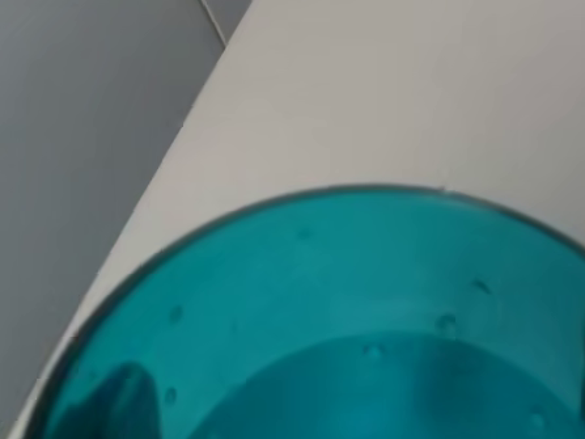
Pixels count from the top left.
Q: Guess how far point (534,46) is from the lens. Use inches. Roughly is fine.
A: 15 inches
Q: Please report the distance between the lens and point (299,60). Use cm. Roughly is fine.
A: 43 centimeters
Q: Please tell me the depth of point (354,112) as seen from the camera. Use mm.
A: 390 millimeters
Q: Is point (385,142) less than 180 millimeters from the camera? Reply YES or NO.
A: NO
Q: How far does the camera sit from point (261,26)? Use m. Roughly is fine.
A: 0.46 meters
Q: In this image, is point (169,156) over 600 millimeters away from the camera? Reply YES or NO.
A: NO
